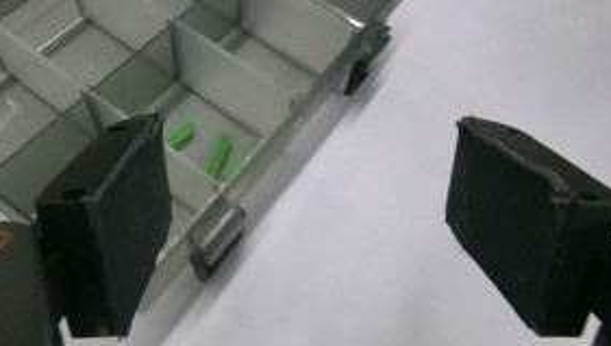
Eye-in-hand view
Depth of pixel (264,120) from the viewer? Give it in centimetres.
21.1 centimetres
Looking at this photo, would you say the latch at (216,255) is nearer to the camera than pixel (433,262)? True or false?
true
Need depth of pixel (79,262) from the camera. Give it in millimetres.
77 millimetres
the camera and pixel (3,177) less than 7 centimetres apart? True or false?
false
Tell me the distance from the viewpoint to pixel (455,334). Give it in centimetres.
19.8 centimetres
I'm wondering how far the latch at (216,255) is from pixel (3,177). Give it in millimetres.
78 millimetres
